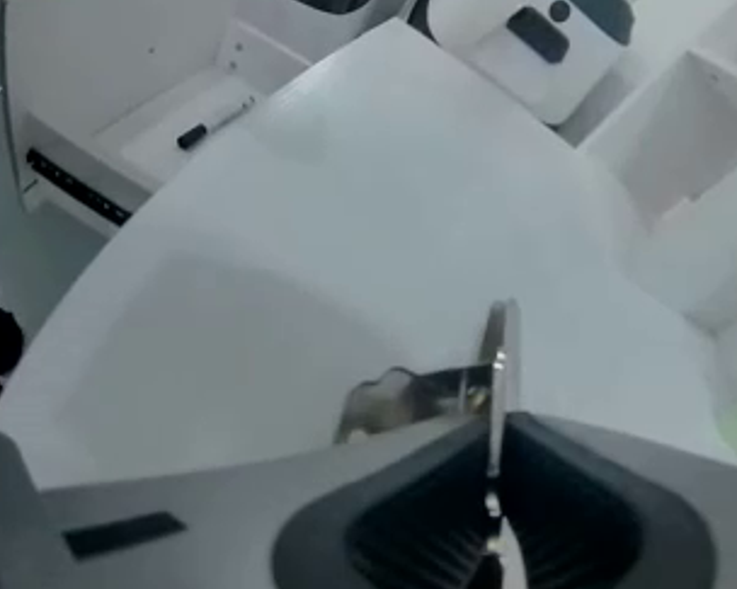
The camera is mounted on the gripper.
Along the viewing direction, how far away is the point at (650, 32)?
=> 75 centimeters
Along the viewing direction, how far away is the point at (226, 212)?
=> 17 centimeters
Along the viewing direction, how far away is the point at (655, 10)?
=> 76 centimeters
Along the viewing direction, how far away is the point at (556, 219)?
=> 32 centimeters
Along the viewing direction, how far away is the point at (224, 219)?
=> 17 centimeters
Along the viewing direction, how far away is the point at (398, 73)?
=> 34 centimeters
